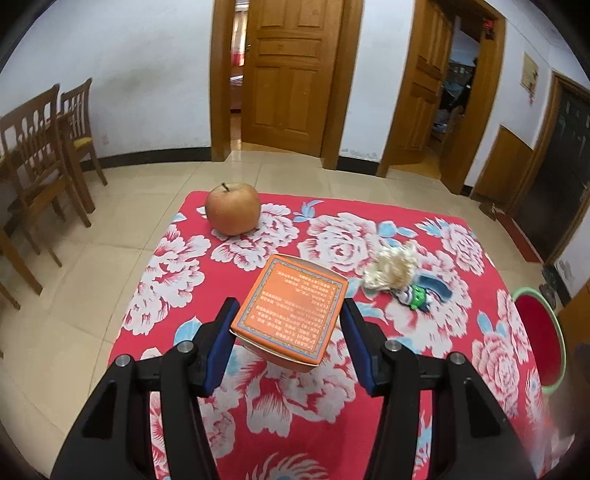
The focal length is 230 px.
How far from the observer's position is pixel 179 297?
21.3 centimetres

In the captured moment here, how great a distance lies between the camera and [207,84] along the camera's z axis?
121.3 centimetres

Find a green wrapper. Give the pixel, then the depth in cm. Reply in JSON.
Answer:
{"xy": [416, 295], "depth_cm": 22.0}

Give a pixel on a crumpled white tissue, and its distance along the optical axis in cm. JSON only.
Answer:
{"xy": [391, 267], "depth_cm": 21.7}

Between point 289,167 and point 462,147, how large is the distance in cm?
169.1

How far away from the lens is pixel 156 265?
238mm

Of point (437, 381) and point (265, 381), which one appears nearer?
point (437, 381)

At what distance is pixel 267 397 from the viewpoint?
15.4cm

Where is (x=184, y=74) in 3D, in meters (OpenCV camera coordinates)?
(-0.760, -1.200, 1.125)

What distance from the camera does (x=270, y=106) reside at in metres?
1.683

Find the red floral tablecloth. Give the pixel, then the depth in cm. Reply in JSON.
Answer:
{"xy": [332, 387], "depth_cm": 16.4}

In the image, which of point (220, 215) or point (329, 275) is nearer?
point (329, 275)

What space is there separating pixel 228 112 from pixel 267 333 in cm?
184.7

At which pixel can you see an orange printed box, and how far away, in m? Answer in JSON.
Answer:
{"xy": [295, 307], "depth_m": 0.102}

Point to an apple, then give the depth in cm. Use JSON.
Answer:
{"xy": [232, 208], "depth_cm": 25.0}

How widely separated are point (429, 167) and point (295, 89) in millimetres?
1734

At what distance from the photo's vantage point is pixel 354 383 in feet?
0.548

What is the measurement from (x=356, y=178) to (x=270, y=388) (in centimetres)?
169.9

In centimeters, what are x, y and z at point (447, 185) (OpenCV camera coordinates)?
(159.5, -60.1, 187.4)

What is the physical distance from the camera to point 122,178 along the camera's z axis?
1426 millimetres

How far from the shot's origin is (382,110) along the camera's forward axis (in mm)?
1346

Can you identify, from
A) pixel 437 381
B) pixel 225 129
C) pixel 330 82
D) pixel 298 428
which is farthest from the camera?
pixel 225 129
